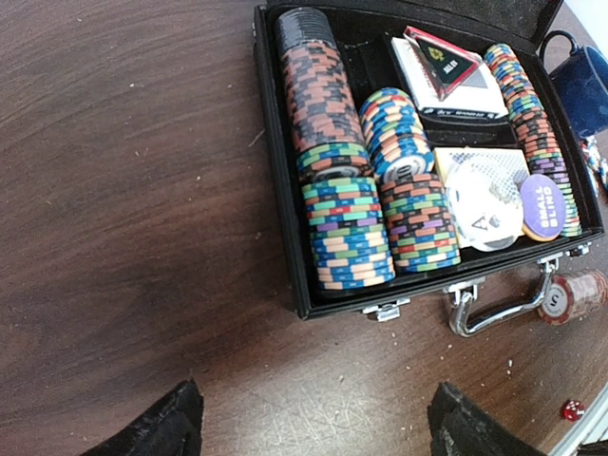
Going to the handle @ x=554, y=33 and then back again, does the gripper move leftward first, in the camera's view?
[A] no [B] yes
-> [A] no
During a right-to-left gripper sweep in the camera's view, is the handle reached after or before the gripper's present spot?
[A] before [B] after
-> [A] before
